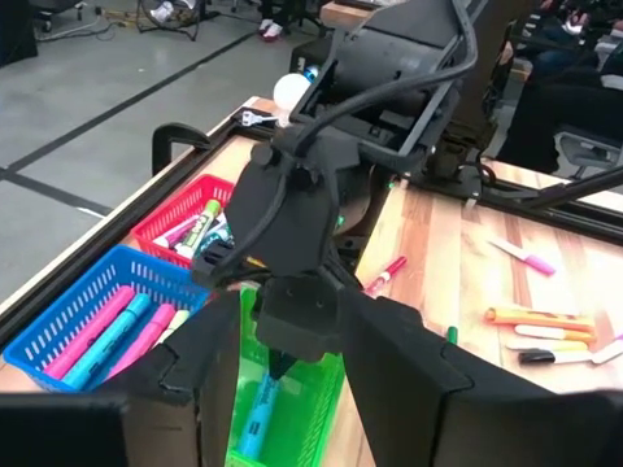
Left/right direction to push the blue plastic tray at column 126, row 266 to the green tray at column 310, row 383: right.
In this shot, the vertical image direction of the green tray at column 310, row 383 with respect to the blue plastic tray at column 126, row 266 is down.
